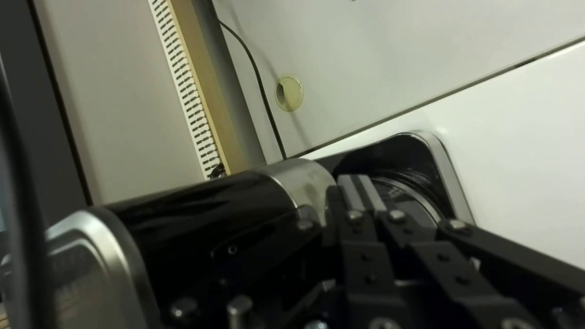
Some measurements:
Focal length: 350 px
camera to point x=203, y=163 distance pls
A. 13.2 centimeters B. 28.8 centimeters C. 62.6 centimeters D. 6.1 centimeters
C
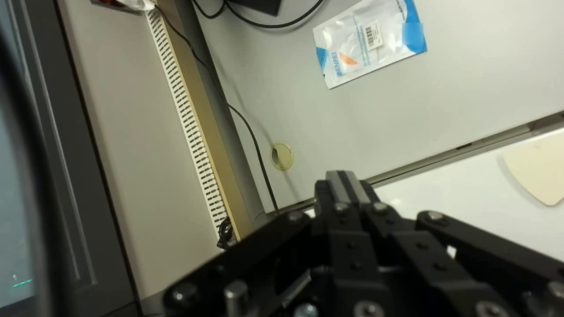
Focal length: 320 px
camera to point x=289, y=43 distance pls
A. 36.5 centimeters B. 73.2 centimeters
B
